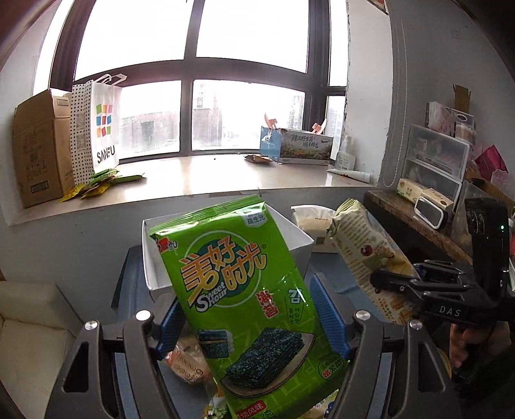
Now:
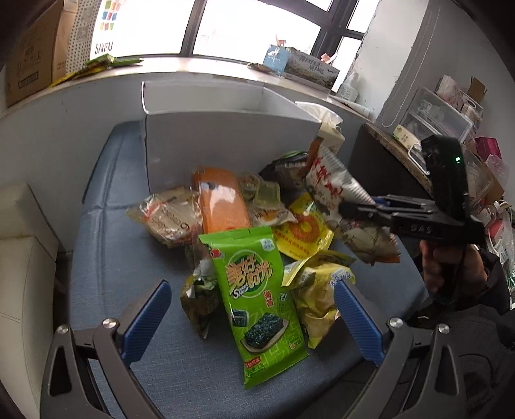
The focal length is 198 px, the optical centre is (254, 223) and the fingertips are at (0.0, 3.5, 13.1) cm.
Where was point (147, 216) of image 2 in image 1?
[170, 362]
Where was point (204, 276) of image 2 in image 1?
[216, 407]
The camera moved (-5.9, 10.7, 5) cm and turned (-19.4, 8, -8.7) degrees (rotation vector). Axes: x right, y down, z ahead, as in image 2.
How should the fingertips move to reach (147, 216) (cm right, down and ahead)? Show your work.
Same point in image 1: (170, 362)
Lens distortion: too large to triangulate
Depth by eye: about 20.0 cm
Right of the camera: about -12.0 cm
Down from the camera: about -0.8 cm
From the fingertips = (right, down, depth) - fingertips = (-12.0, -0.8, 20.0) - (0.0, 3.5, 13.1) = (-12.0, -4.3, 6.9) cm
If I closed now, would that point be between the fingertips? no
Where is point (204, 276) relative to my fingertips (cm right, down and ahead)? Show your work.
Same point in image 1: (216, 407)
Lens distortion: too large to triangulate
Depth by eye: about 17.0 cm
Right of the camera: about -4.4 cm
Down from the camera: about 4.7 cm
From the fingertips = (right, down, depth) - fingertips = (-4.4, 4.7, 17.0) - (0.0, 3.5, 13.1) = (-4.4, 1.2, 3.9) cm
If I closed now, would that point be between the fingertips? no
